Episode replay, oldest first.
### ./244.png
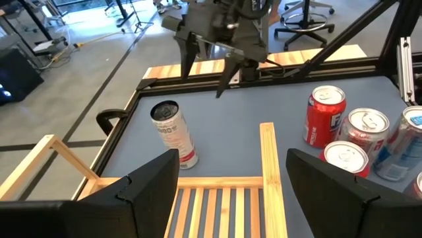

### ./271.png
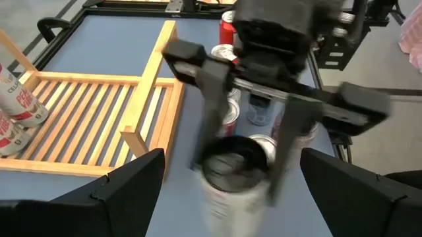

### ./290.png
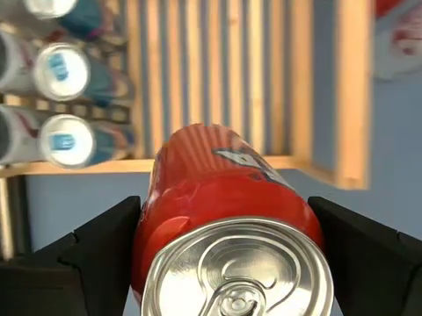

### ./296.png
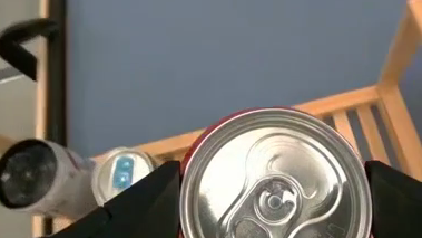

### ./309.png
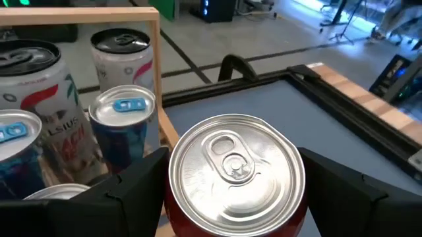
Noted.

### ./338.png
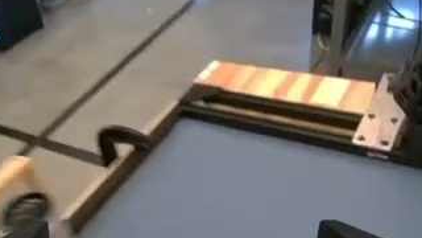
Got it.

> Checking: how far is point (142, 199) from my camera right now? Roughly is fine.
2 feet
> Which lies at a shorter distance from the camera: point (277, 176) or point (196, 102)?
point (277, 176)
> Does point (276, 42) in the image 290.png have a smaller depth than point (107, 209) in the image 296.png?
no
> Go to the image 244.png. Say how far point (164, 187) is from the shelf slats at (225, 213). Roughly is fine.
1 foot
